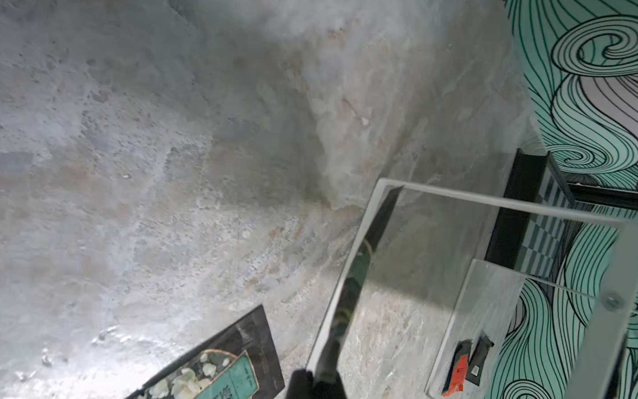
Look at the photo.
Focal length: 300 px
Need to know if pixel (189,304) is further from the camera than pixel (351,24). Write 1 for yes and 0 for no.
0

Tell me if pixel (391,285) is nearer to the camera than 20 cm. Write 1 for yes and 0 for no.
0

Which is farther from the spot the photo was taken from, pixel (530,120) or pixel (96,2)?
It would be pixel (530,120).

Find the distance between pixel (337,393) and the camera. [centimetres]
It's about 7.9 cm away.

